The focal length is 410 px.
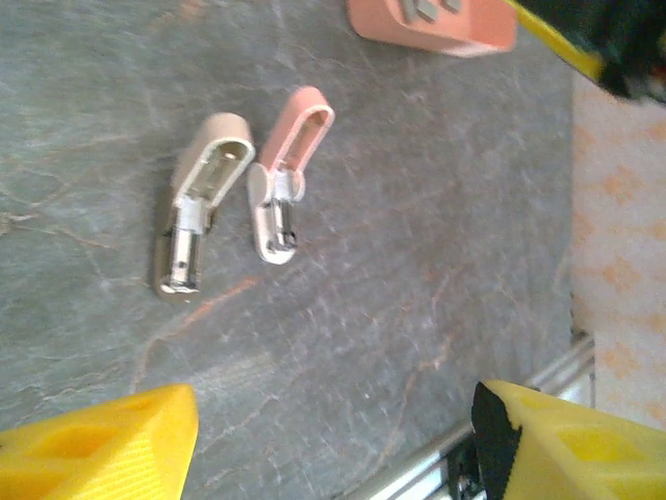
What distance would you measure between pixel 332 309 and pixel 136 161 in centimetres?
17.2

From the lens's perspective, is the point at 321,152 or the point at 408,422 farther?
the point at 408,422

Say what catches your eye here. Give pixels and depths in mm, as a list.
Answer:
- metal channel [203,199]: 227 mm

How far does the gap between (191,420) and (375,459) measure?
0.312m

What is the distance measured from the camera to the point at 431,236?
0.390m

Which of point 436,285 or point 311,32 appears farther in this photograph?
point 436,285

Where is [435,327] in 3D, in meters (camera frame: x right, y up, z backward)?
(0.106, -0.075, -0.403)

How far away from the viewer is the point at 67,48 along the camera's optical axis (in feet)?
0.656

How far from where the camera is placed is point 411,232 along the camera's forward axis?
0.372 m

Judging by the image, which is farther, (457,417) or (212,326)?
(457,417)

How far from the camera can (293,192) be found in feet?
0.867

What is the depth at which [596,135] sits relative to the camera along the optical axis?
25.01 inches

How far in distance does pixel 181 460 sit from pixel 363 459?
30.2 centimetres

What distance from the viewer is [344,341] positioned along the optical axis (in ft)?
1.075

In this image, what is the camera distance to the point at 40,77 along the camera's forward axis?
0.194 metres

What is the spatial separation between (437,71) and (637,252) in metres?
0.468

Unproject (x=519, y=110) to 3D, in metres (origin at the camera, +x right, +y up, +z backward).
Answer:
(0.229, 0.167, -0.485)

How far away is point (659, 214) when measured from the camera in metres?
0.590
